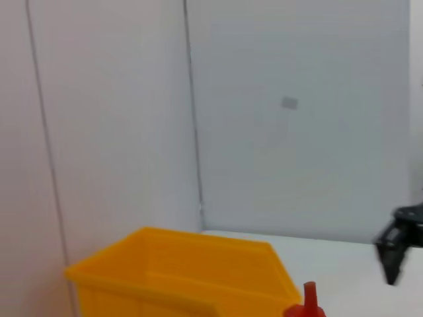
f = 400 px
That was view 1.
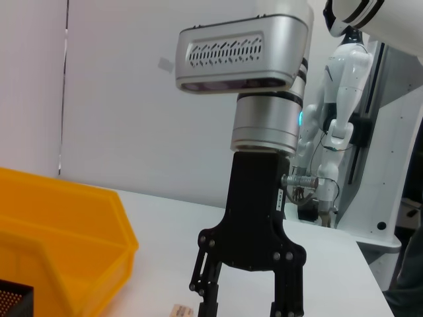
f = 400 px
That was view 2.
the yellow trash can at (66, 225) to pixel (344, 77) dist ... 165.1 centimetres
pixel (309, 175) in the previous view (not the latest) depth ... 76.6 centimetres
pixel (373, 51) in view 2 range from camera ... 201.6 centimetres
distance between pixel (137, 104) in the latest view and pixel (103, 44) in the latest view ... 12.8 centimetres
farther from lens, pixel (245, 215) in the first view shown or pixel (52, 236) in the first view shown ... pixel (245, 215) in the first view shown
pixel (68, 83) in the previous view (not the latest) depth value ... 55.5 centimetres
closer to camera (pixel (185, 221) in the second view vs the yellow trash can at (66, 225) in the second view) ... the yellow trash can at (66, 225) in the second view
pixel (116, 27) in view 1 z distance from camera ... 66.4 centimetres
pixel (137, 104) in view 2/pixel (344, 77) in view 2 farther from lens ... pixel (344, 77) in view 2
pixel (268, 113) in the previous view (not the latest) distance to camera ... 76.7 centimetres
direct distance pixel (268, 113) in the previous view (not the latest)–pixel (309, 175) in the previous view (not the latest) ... 14.3 centimetres
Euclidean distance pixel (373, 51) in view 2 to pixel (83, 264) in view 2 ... 193.4 centimetres
